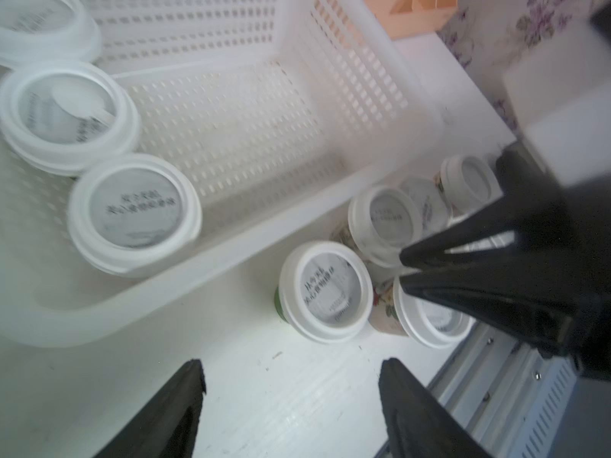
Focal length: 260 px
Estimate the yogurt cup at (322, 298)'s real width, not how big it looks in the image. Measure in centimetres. 7
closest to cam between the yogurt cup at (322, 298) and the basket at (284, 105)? yogurt cup
